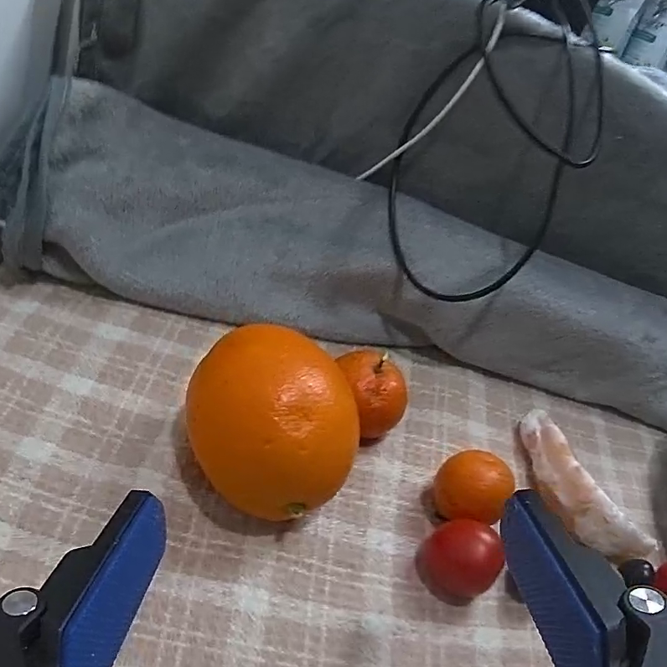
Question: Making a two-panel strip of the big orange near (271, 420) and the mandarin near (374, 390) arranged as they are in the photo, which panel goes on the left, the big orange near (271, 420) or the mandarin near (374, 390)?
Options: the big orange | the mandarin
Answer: the big orange

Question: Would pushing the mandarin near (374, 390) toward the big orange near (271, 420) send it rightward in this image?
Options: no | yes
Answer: no

